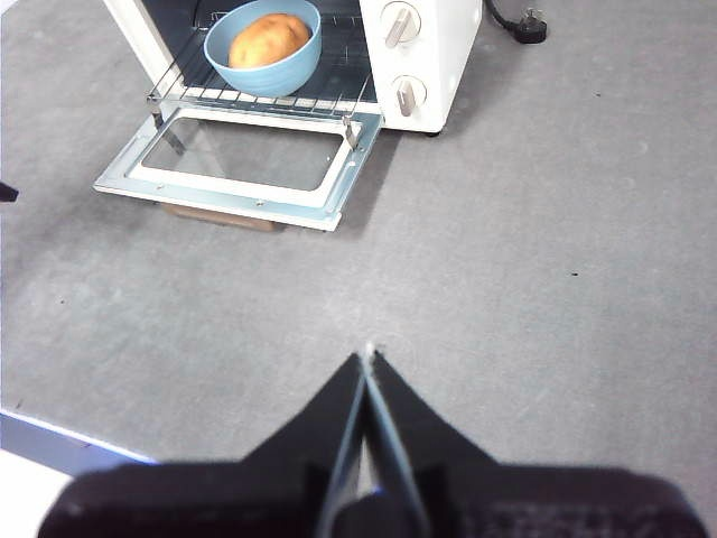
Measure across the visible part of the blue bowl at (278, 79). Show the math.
Real span: about 11.5 cm
Edges: (204, 48), (320, 48)
Apparent span = 320 - 204 = 116 px
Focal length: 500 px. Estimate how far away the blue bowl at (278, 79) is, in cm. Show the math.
Depth = focal length * real span / apparent span = 500 * 11.5 / 116 = 49.6 cm
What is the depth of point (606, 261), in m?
0.459
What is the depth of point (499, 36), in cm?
65.8
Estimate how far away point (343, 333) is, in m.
0.464
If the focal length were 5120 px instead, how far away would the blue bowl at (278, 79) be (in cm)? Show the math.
Depth = focal length * real span / apparent span = 5120 * 11.5 / 116 = 507.6 cm
